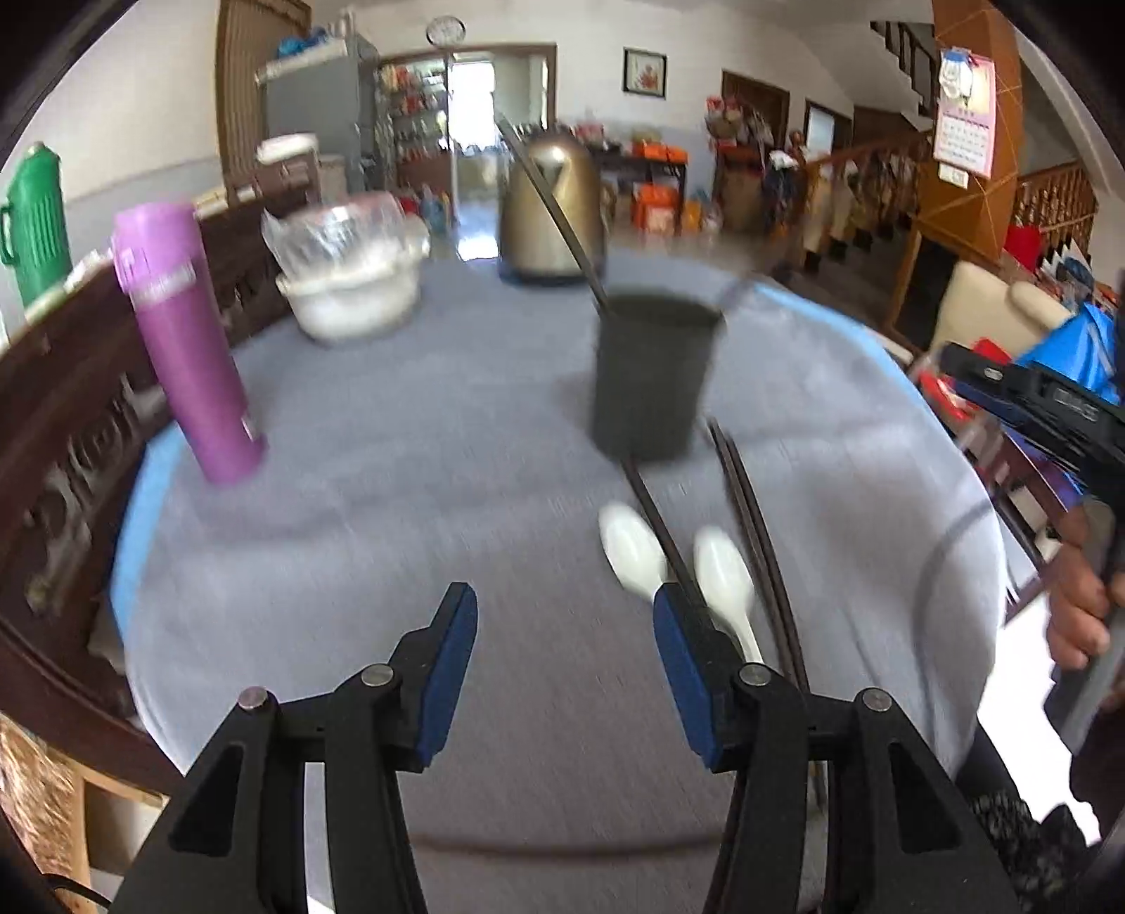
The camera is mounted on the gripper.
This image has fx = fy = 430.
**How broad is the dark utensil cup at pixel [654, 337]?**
Roughly 6.3 cm.

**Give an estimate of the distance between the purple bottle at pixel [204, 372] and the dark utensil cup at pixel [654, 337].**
27.9 cm

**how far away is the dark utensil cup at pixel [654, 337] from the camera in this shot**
Roughly 21.0 cm from the viewpoint.

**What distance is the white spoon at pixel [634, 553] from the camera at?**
21.4 cm or so.

